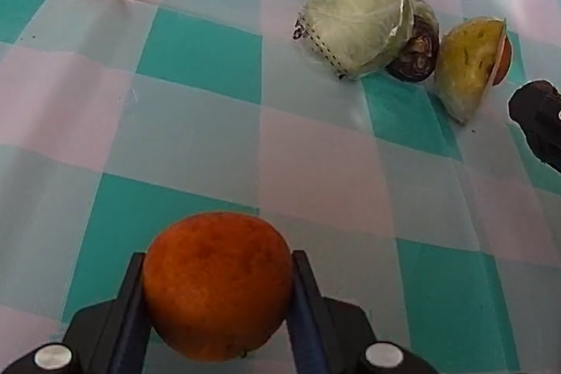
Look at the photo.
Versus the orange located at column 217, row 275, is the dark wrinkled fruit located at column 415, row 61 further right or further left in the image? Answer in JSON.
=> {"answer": "right"}
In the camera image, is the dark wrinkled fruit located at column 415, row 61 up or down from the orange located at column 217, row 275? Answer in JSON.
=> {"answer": "up"}
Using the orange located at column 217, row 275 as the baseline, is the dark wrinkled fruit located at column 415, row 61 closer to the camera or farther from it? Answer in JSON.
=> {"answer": "farther"}
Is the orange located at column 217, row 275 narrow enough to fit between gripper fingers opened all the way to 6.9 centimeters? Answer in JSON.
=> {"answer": true}
